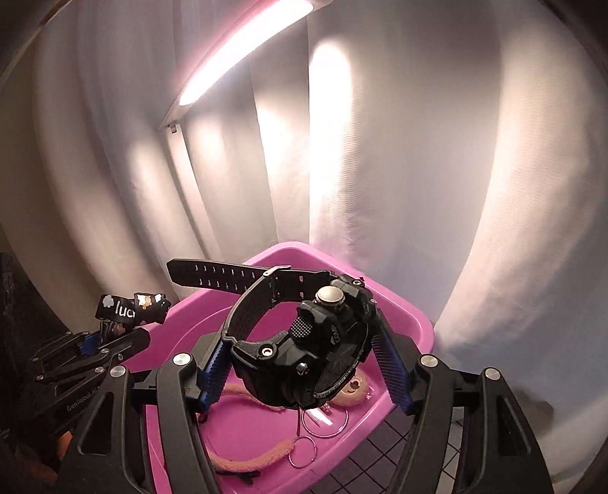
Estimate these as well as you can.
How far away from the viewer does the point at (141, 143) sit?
274 millimetres or so.
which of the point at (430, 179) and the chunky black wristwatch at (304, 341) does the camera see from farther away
The point at (430, 179), I'd say.
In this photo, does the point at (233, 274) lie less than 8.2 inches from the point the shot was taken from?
yes
